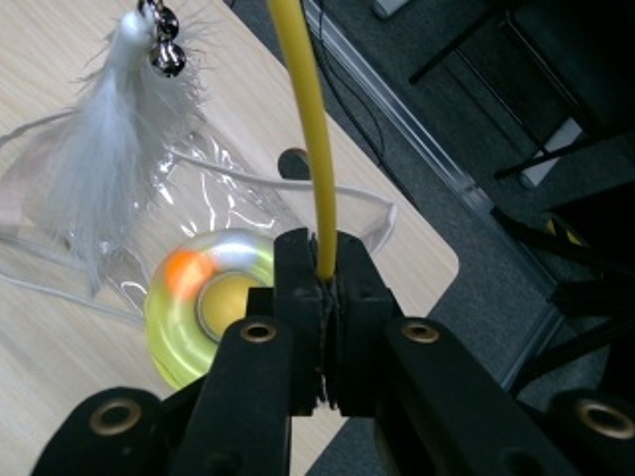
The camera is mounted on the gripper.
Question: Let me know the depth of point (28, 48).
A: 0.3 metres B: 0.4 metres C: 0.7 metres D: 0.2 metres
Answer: B: 0.4 metres

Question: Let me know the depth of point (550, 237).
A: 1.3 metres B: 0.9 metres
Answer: A: 1.3 metres

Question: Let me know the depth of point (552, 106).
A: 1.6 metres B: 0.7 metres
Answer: A: 1.6 metres

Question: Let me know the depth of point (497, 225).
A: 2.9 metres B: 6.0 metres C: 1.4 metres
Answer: C: 1.4 metres

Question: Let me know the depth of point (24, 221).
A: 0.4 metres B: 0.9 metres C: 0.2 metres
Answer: A: 0.4 metres

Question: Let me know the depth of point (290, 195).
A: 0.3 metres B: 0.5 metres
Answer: B: 0.5 metres

